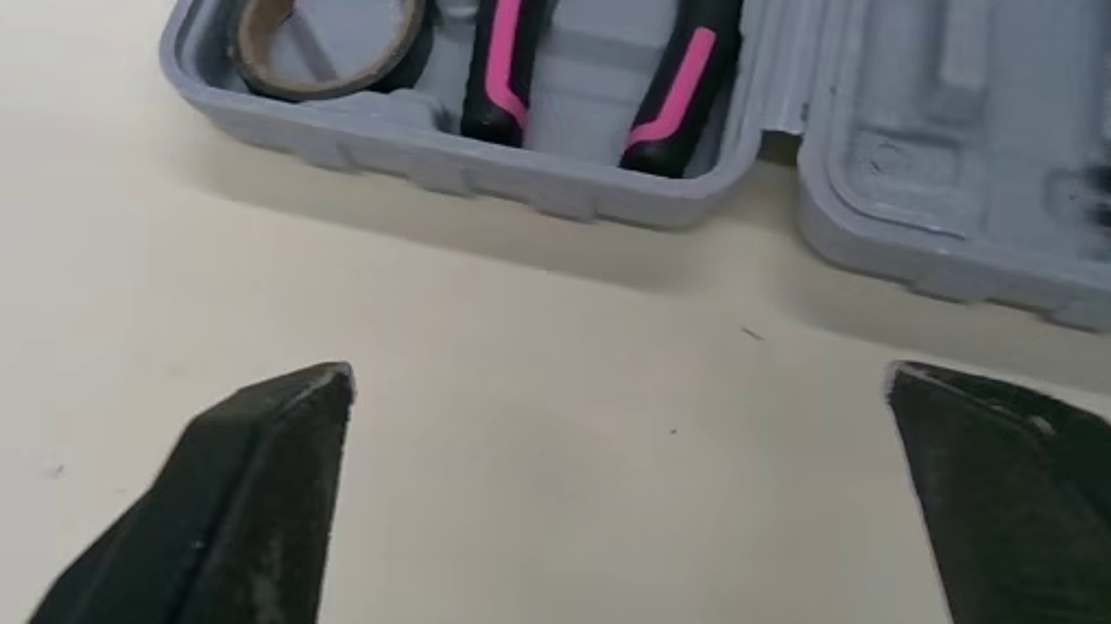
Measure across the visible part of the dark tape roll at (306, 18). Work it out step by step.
Physical size ≈ 4.1 cm
Opposite edges: (234, 18), (431, 18)
Size in pixels = 431 − 234 = 197 px
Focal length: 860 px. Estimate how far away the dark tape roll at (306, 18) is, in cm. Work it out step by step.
Depth = focal length × physical size / size in pixels = 860 × 4.1 / 197 = 17.9 cm
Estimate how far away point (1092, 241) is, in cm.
15.7
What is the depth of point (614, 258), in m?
0.169
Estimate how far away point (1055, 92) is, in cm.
16.6
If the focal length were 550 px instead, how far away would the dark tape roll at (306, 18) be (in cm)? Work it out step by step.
Depth = focal length × physical size / size in pixels = 550 × 4.1 / 197 = 11.4 cm
